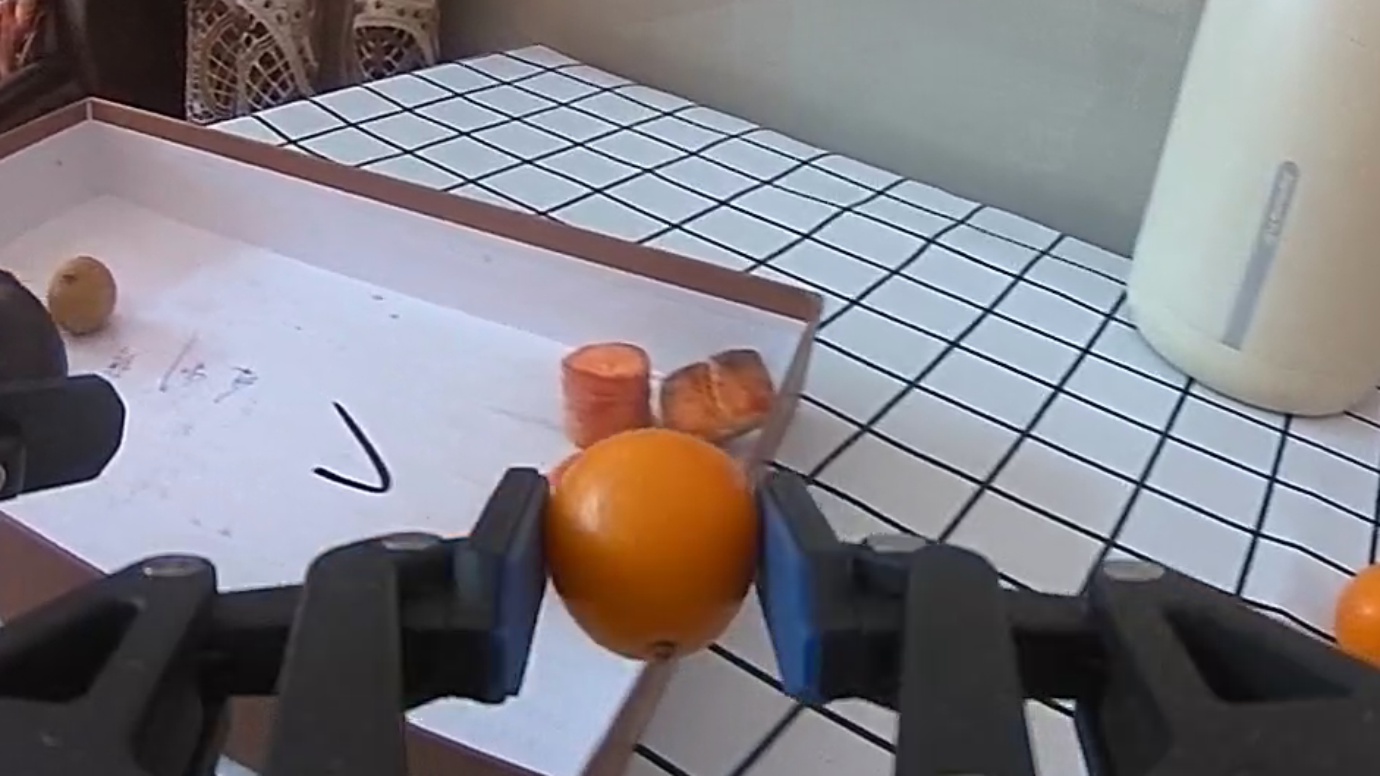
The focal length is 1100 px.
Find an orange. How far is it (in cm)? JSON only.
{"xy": [650, 528], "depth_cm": 12.9}
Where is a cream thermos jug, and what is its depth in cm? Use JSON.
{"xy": [1319, 132], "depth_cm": 35.9}
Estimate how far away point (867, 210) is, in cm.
54.6
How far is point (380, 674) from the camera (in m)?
0.073
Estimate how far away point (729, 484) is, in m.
0.135
